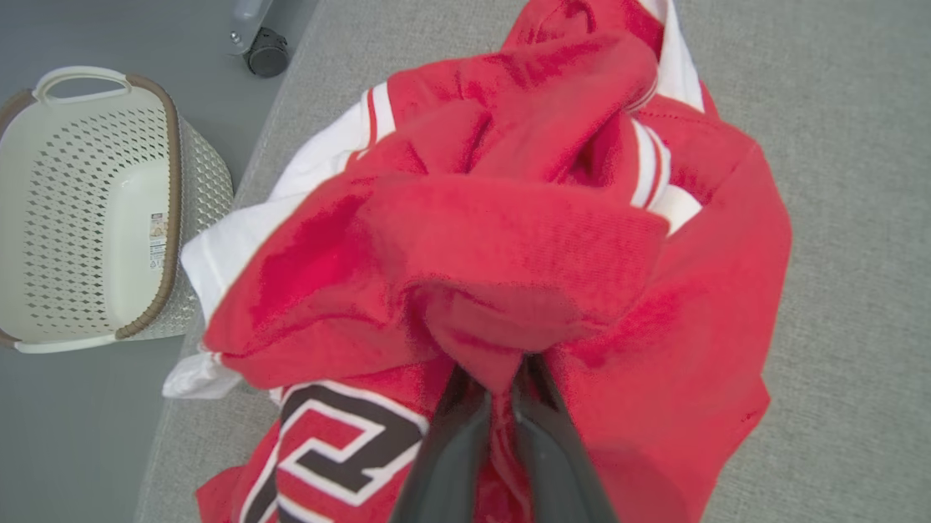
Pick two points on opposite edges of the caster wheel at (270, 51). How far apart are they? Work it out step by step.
Real size ≈ 6.6 cm
Endpoints: (257, 74), (280, 35)
Size in pixels = √((280 - 257)² + (74 - 35)²) = 45 px
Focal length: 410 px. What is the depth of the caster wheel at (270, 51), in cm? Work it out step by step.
Depth = focal length · real size / size in pixels = 410 · 6.6 / 45 = 60.1 cm
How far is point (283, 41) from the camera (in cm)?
57.6
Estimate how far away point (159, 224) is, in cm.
57.2
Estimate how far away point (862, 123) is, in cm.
19.2
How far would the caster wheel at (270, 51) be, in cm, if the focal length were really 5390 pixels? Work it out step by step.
Depth = focal length · real size / size in pixels = 5390 · 6.6 / 45 = 790.5 cm
